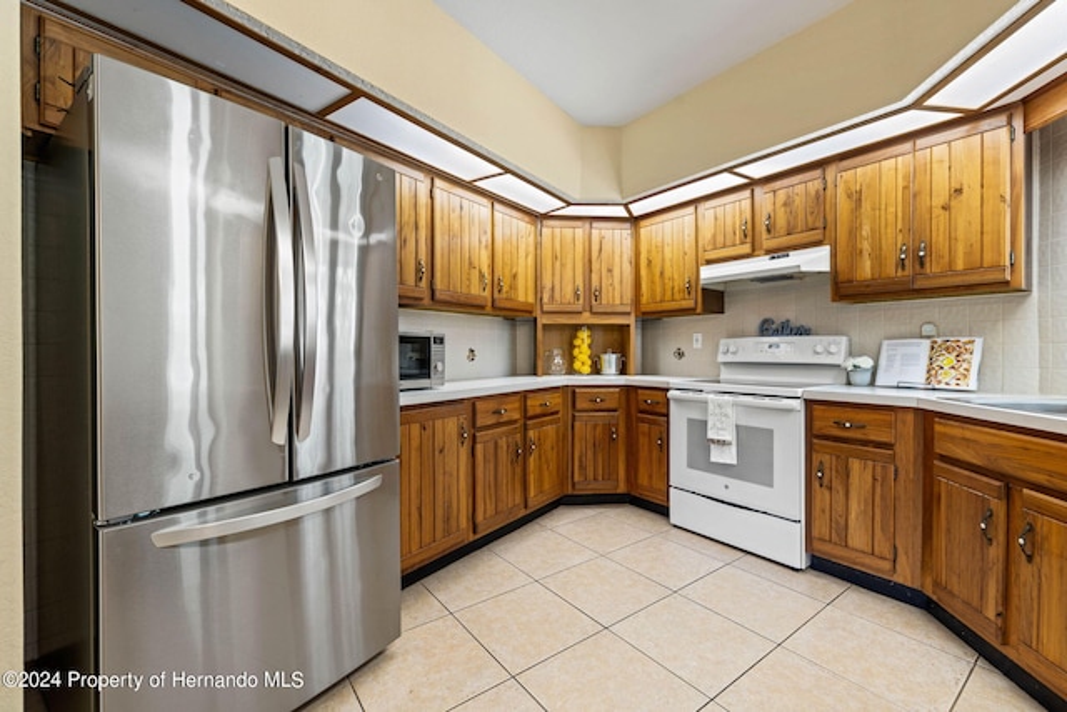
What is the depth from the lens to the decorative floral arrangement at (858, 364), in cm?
252.0
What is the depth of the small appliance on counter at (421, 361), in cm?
241.0
